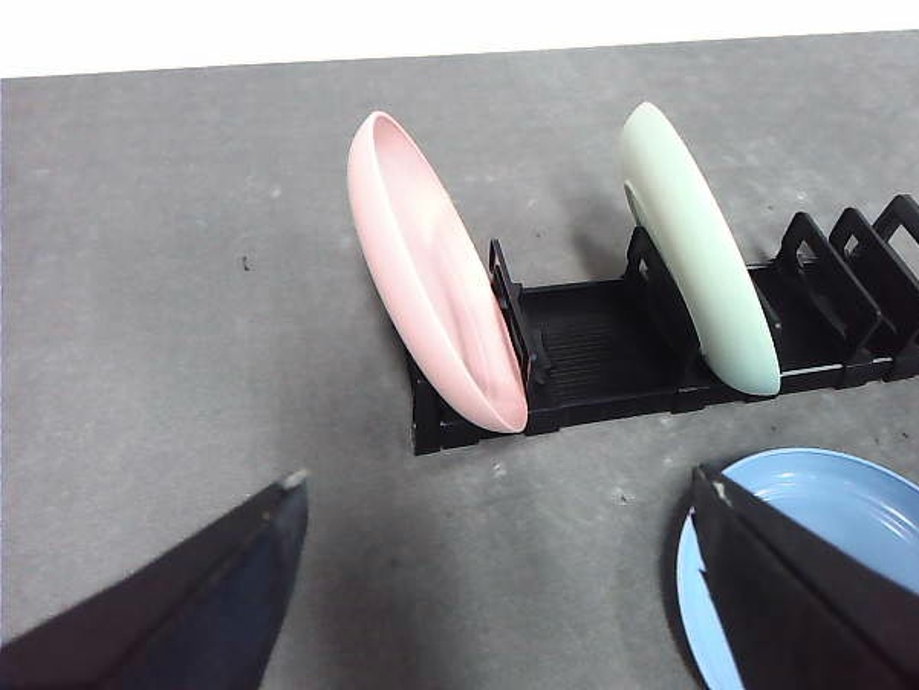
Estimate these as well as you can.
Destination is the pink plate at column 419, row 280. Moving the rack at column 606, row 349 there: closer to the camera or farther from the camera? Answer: closer
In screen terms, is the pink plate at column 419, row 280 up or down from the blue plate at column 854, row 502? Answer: up
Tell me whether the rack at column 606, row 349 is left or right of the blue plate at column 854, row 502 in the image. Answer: left
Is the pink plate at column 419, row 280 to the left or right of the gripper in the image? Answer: left
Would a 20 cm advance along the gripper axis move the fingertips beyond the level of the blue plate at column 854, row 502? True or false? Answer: false
